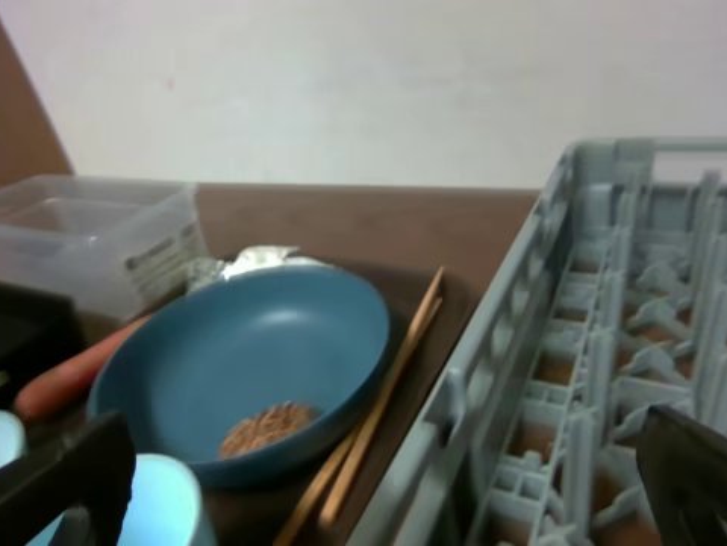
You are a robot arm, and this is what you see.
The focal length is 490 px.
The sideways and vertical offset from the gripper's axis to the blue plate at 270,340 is 10.1 cm left and 15.1 cm down.
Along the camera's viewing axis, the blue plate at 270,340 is 40.9 cm out.
